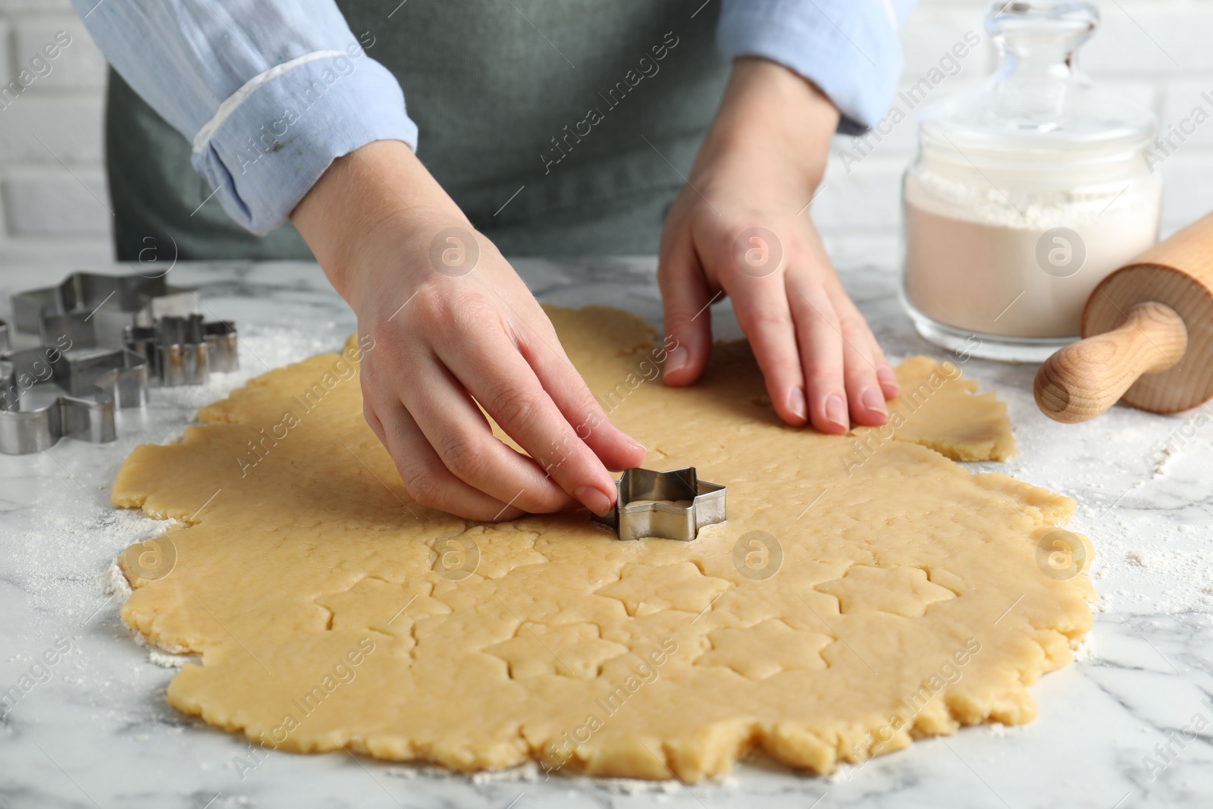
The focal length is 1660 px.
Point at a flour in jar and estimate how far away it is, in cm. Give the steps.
Pixel: (1017, 257)
Edge pixels: (905, 269), (1155, 238)
Apparent size = sqrt((1155 - 905)**2 + (269 - 238)**2) = 252 px
Physical size ~ 11.2 cm
Distance = focal length * physical size / apparent size = 1660 * 11.2 / 252 = 73.8 cm
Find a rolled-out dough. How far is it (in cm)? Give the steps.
Pixel: (600, 614)
Edge pixels: (127, 570), (1089, 584)
Apparent size = sqrt((1089 - 127)**2 + (584 - 570)**2) = 962 px
Physical size ~ 33.4 cm
Distance = focal length * physical size / apparent size = 1660 * 33.4 / 962 = 57.6 cm
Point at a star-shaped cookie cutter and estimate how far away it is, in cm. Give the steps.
Pixel: (661, 505)
Edge pixels: (594, 515), (723, 500)
Apparent size = sqrt((723 - 594)**2 + (515 - 500)**2) = 130 px
Physical size ~ 4.8 cm
Distance = focal length * physical size / apparent size = 1660 * 4.8 / 130 = 61.3 cm
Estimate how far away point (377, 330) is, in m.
0.605
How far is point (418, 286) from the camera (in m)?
0.598
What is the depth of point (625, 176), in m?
0.914
